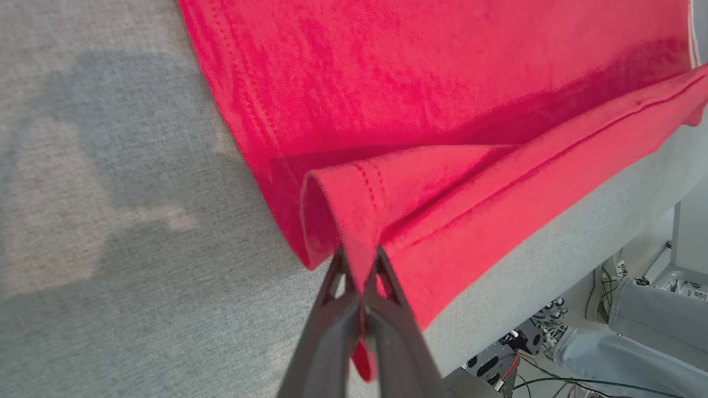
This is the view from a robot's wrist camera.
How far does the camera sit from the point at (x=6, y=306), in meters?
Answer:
The depth is 0.118 meters.
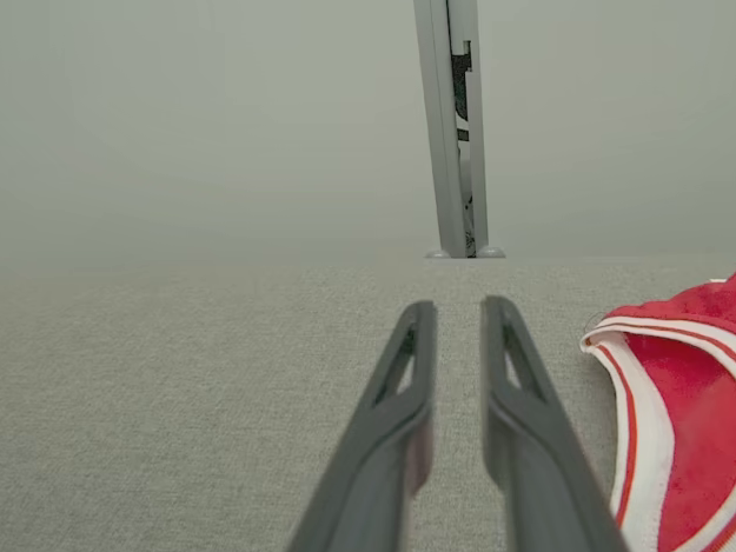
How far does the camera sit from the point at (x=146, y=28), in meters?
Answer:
The depth is 0.718 meters.
